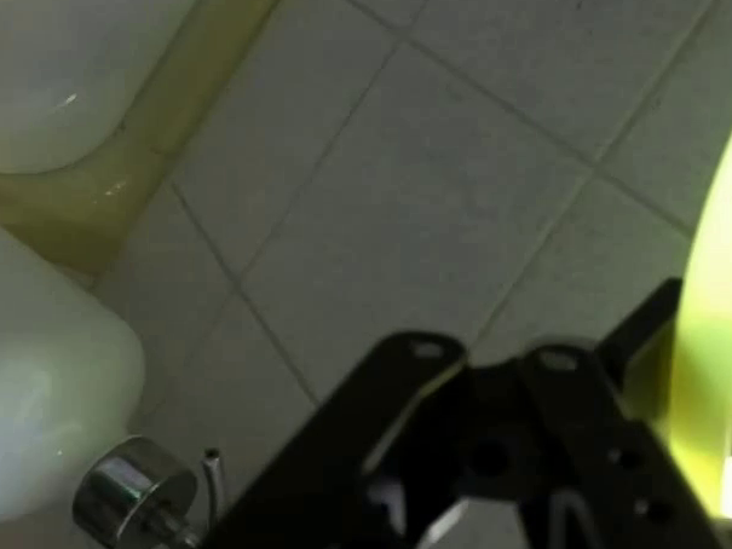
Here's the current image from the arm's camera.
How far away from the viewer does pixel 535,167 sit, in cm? I'd estimate 24.7 cm.
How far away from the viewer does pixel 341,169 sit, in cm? I'd estimate 31.2 cm.
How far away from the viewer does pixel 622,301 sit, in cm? I'd estimate 21.3 cm.
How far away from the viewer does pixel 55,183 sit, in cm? I'd estimate 40.0 cm.
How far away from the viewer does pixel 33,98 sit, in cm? I'd estimate 39.1 cm.
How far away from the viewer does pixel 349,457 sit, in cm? I'd estimate 10.6 cm.
